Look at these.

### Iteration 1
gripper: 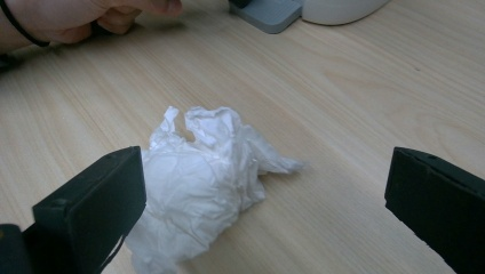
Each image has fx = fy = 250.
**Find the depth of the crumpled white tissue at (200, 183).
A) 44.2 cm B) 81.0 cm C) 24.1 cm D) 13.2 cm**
D


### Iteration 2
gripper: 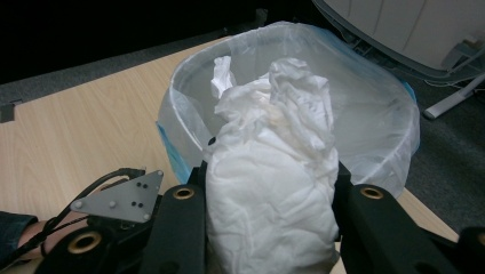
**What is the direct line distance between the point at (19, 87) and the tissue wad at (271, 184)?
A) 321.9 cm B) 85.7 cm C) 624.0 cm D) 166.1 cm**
D

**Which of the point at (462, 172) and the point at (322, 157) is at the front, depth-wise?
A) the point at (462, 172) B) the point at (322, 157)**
B

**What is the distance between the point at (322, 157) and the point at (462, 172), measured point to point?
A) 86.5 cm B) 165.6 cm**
B

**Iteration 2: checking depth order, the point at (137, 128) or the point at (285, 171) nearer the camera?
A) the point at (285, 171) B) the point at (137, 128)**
A

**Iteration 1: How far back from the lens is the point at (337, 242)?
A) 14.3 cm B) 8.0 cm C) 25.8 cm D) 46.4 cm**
A

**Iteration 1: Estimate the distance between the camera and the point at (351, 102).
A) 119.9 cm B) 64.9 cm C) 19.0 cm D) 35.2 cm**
C

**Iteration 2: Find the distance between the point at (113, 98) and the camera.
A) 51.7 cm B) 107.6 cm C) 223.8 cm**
A

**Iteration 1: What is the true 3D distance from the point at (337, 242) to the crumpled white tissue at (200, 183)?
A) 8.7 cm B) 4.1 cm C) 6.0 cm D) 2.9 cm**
A

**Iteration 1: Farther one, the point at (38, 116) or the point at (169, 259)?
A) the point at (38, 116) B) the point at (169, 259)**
A

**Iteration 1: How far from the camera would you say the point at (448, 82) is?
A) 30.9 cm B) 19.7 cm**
B

